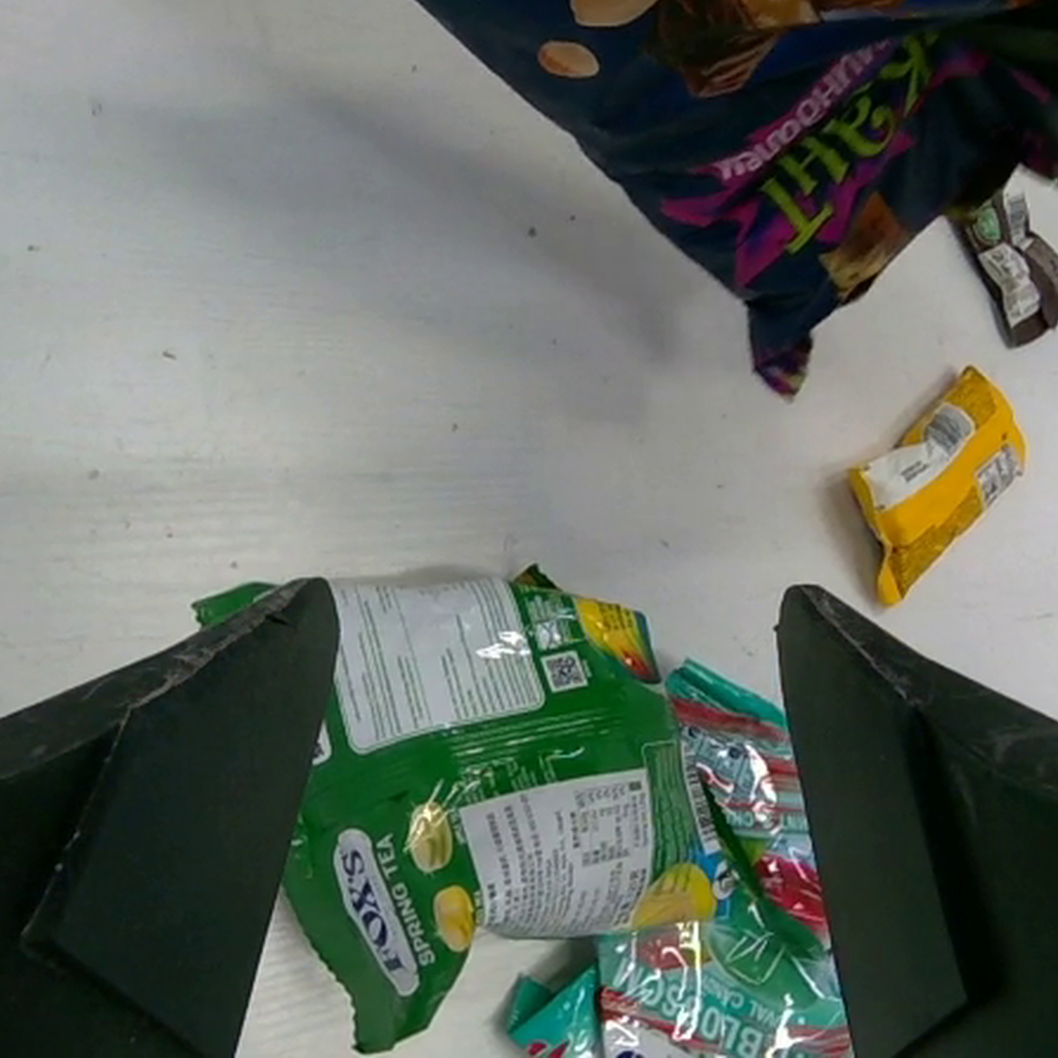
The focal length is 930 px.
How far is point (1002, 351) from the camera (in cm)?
49.2
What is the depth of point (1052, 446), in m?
0.499
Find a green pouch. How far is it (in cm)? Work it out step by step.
Position in the image: (505, 786)
Edge pixels: (408, 587), (528, 936)
Size in the image = √((528 − 408)² + (936 − 587)²) = 369 px
Real size ≈ 10.4 cm
Distance from the camera = focal length × real size ÷ size in the image = 930 × 10.4 ÷ 369 = 26.2 cm
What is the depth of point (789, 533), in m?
0.395
